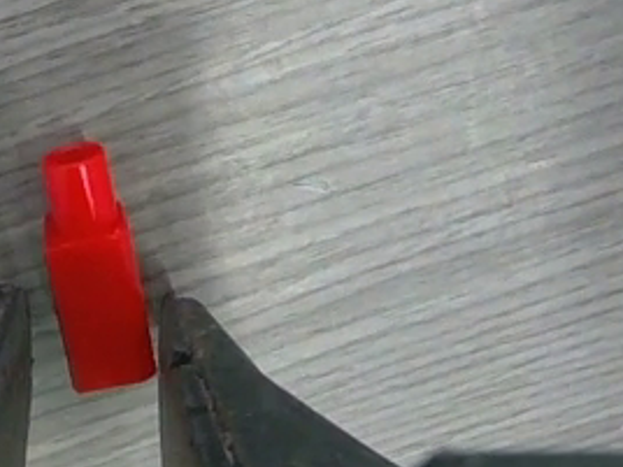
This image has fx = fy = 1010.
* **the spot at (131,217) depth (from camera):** 14 cm
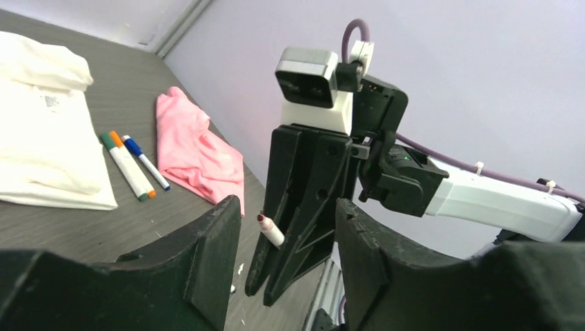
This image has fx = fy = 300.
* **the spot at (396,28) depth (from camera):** 66 cm
